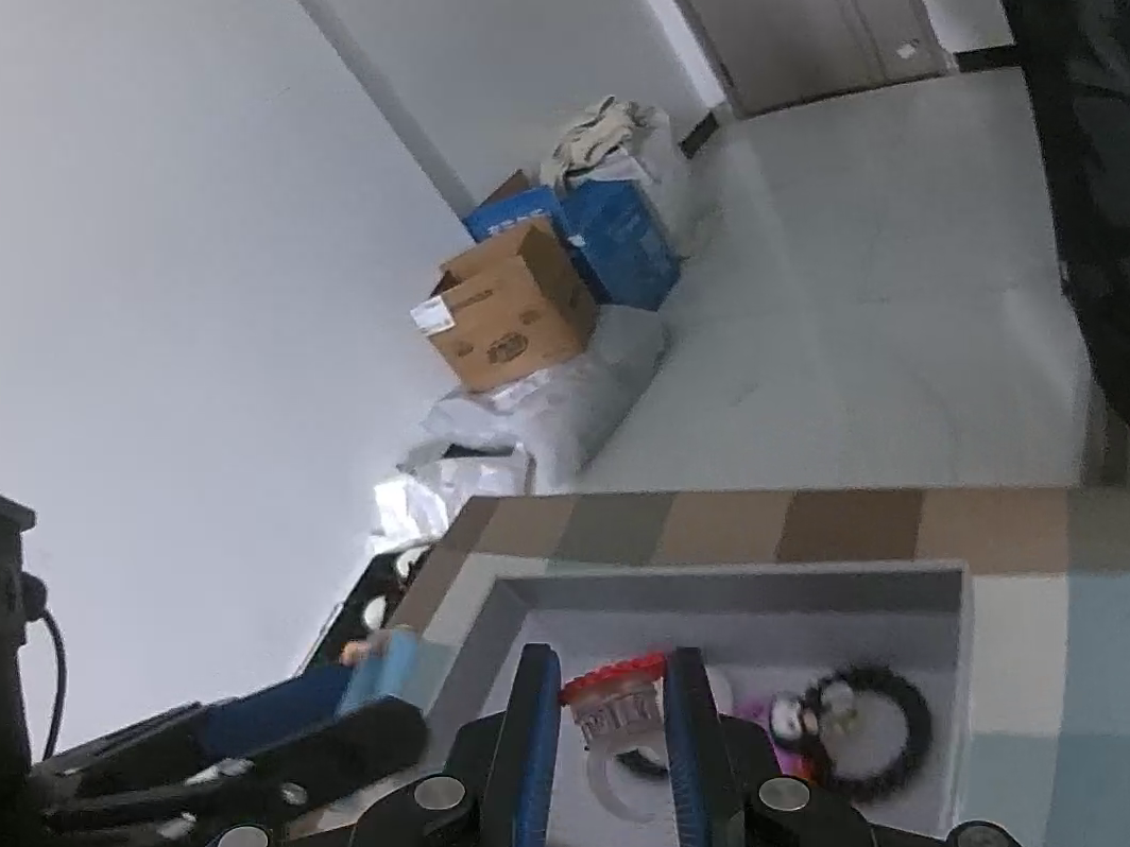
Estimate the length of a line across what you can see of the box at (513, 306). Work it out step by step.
Actual span ~ 28.8 cm
Opposite edges: (439, 350), (574, 271)
Span in the image = sqrt((574 - 439)**2 + (350 - 271)**2) = 156 px
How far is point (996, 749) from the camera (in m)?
0.173
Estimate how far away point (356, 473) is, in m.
1.125
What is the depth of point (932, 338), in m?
0.921
